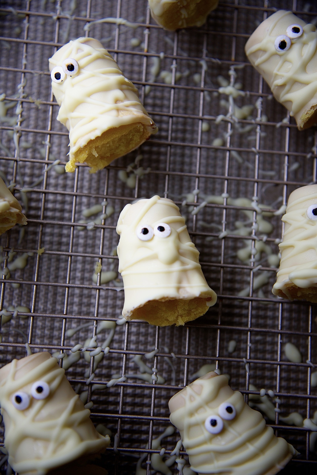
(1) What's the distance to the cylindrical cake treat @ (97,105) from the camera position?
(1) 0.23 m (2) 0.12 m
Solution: (1)
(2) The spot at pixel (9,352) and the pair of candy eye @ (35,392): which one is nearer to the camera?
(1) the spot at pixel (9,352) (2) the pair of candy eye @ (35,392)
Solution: (2)
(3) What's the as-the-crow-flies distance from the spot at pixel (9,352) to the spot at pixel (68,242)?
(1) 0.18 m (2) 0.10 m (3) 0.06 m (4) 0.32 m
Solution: (3)
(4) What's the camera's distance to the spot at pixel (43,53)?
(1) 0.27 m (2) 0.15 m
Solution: (1)
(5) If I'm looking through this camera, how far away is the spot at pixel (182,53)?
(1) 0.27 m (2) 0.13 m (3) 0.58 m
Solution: (1)
